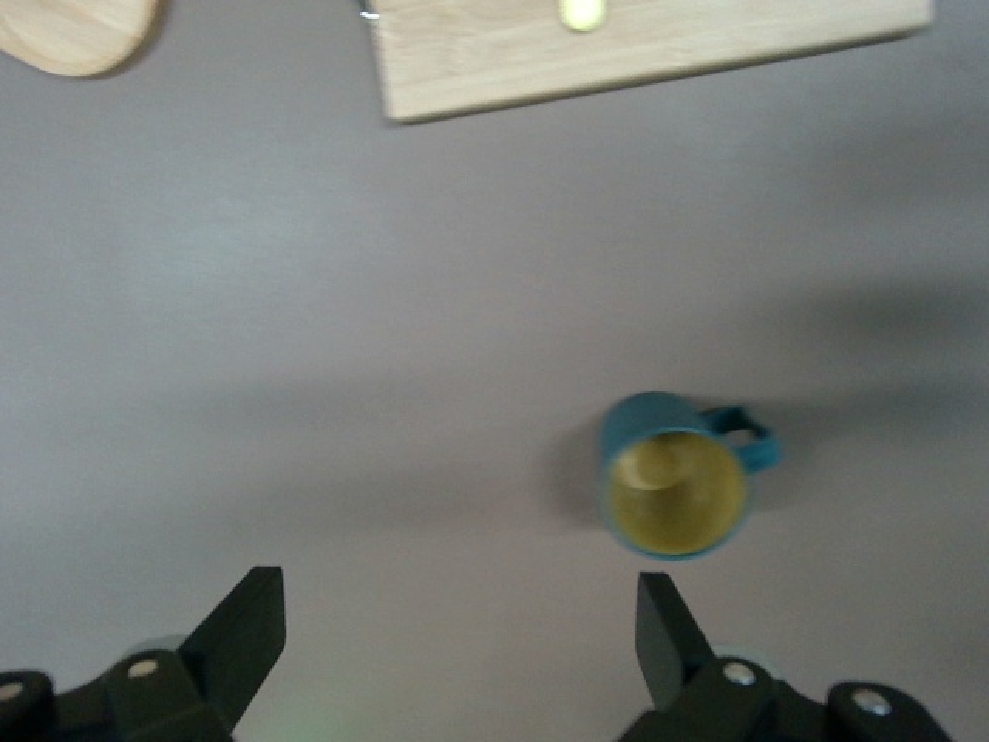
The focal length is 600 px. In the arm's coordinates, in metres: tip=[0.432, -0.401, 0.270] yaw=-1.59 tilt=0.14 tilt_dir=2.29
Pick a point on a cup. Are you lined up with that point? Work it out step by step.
Cup: pixel (674, 464)
Going straight down, the gripper lands at: (525, 393)
Offset right in the image ≈ 0.106 m
Offset up in the image ≈ -0.048 m
Image right, in the arm's axes = (cos(yaw), sin(yaw)) = (cos(-1.59), sin(-1.59)) = (-0.019, -1.000)
Image up, in the arm's axes = (-sin(yaw), cos(yaw)) = (1.000, -0.019)
Move = offset right × image right + offset up × image up = 0.106 × (-0.019, -1.000) + (-0.048) × (1.000, -0.019) = (-0.050, -0.105) m
Goal = tip + move = (0.432, -0.401) + (-0.050, -0.105) = (0.382, -0.506) m
Length of the move = √((-0.050)² + (-0.105)²) = 0.116 m
Lined up (within 0.02 m)? 0.116 ≥ 0.02, so no
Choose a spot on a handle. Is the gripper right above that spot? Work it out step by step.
Handle: pixel (761, 455)
Going straight down, the gripper lands at: (525, 393)
Offset right in the image ≈ 0.140 m
Offset up in the image ≈ -0.017 m
Image right, in the arm's axes = (cos(yaw), sin(yaw)) = (cos(-1.59), sin(-1.59)) = (-0.019, -1.000)
Image up, in the arm's axes = (-sin(yaw), cos(yaw)) = (1.000, -0.019)
Move = offset right × image right + offset up × image up = 0.140 × (-0.019, -1.000) + (-0.017) × (1.000, -0.019) = (-0.020, -0.140) m
Goal = tip + move = (0.432, -0.401) + (-0.020, -0.140) = (0.412, -0.541) m
Length of the move = √((-0.020)² + (-0.140)²) = 0.141 m
Lined up (within 0.02 m)? 0.141 ≥ 0.02, so no
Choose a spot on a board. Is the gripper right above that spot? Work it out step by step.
Board: pixel (455, 57)
Going straight down, the gripper lands at: (525, 393)
Offset right in the image ≈ -0.040 m
Offset up in the image ≈ 0.222 m
Image right, in the arm's axes = (cos(yaw), sin(yaw)) = (cos(-1.59), sin(-1.59)) = (-0.019, -1.000)
Image up, in the arm's axes = (-sin(yaw), cos(yaw)) = (1.000, -0.019)
Move = offset right × image right + offset up × image up = -0.040 × (-0.019, -1.000) + 0.222 × (1.000, -0.019) = (0.223, 0.036) m
Goal = tip + move = (0.432, -0.401) + (0.223, 0.036) = (0.655, -0.365) m
Length of the move = √(0.223² + 0.036²) = 0.226 m
Lined up (within 0.02 m)? 0.226 ≥ 0.02, so no
